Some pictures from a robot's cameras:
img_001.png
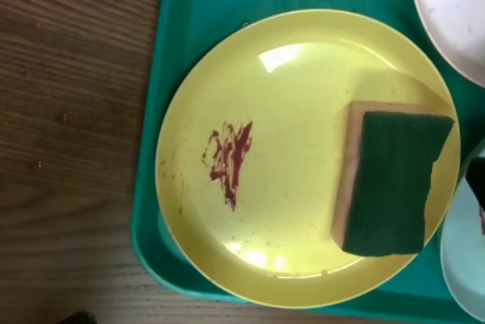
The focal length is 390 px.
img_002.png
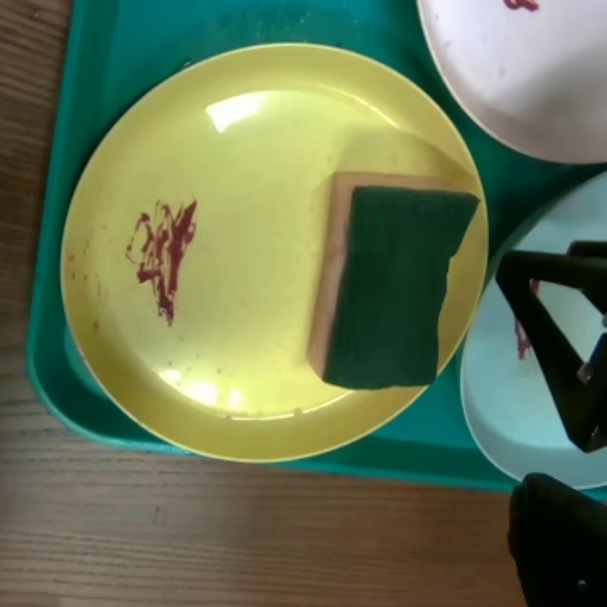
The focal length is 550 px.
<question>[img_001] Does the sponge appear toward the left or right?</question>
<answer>right</answer>
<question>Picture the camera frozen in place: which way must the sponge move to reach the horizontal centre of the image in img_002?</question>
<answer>left</answer>
